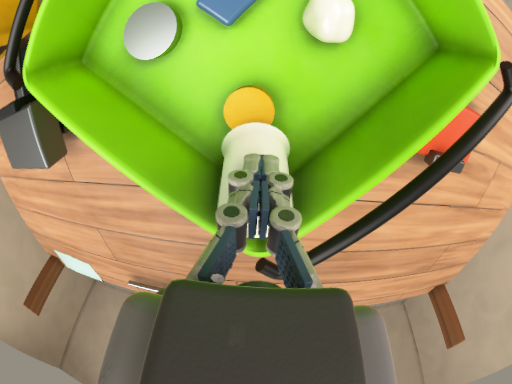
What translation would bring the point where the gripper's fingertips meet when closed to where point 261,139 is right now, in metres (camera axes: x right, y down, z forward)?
(0.002, -0.042, 0.054)

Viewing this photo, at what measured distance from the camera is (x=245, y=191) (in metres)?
0.110

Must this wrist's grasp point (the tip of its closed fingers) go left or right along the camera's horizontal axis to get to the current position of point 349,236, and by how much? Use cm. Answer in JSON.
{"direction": "right", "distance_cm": 8.7}

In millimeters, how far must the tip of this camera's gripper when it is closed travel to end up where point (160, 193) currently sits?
92

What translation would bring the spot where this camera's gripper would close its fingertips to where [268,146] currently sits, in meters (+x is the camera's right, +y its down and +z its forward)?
(0.009, -0.034, 0.051)

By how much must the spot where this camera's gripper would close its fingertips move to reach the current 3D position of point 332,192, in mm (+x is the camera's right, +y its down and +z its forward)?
(66, 9, 40)

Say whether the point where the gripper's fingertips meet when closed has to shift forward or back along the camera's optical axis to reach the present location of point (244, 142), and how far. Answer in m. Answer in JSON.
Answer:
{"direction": "forward", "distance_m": 0.054}

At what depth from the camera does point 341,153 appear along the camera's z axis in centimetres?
20.2

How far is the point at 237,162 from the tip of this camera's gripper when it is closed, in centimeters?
4.8

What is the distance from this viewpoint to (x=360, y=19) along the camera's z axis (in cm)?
14.4

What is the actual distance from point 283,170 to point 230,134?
0.231ft

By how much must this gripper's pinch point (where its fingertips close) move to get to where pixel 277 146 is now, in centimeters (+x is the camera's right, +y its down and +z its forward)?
(1.8, -3.6, 5.9)

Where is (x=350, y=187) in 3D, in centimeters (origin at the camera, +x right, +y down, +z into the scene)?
(8.0, -0.4, 16.4)

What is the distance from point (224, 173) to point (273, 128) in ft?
0.227

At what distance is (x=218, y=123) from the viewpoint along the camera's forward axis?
227mm

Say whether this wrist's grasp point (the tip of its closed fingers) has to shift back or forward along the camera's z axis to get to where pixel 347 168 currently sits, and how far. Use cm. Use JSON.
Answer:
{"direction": "forward", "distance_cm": 4.1}

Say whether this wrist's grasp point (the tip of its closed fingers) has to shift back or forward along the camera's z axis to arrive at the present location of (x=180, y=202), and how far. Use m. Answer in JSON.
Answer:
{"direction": "forward", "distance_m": 0.037}

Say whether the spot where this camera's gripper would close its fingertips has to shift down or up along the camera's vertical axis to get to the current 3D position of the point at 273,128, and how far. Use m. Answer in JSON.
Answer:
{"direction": "up", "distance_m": 0.057}

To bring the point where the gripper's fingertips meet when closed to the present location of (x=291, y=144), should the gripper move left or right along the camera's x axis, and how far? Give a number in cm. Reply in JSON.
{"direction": "right", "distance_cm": 3.9}
